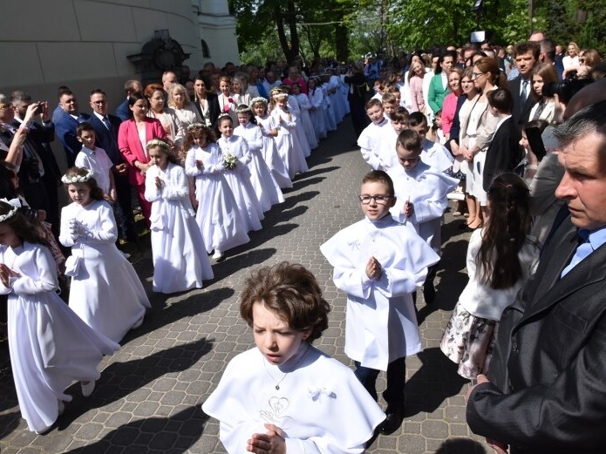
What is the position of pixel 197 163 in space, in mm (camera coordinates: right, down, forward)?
(-1582, -953, 6890)

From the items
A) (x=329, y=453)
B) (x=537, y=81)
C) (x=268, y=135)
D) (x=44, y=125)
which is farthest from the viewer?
(x=268, y=135)

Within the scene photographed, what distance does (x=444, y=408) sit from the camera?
11.9 ft

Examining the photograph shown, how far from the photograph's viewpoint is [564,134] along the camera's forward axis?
169 centimetres

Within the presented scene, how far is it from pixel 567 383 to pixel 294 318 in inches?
42.2

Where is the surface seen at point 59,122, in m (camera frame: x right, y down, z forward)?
(-3.80, -1.64, 7.14)

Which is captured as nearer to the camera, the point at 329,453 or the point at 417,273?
the point at 329,453

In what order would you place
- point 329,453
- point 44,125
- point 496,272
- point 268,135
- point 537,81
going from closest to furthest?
1. point 329,453
2. point 496,272
3. point 537,81
4. point 44,125
5. point 268,135

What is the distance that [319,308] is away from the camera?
7.32 ft

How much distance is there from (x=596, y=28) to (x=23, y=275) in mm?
12897

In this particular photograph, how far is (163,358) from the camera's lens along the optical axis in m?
4.63

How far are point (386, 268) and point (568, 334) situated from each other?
5.66ft

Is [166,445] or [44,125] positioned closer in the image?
[166,445]

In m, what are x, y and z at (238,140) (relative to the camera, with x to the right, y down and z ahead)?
(-1.09, -1.45, 7.76)

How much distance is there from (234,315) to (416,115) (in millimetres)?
3305

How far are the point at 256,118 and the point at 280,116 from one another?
2.54ft

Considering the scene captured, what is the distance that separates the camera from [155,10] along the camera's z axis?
13.6 metres

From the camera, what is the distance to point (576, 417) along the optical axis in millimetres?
1462

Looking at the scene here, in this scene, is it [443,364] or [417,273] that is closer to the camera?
[417,273]

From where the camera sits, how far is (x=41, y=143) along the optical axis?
6698 millimetres

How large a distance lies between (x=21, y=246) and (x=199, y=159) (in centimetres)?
349

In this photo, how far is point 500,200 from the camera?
3114 millimetres

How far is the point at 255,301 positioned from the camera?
2183 millimetres
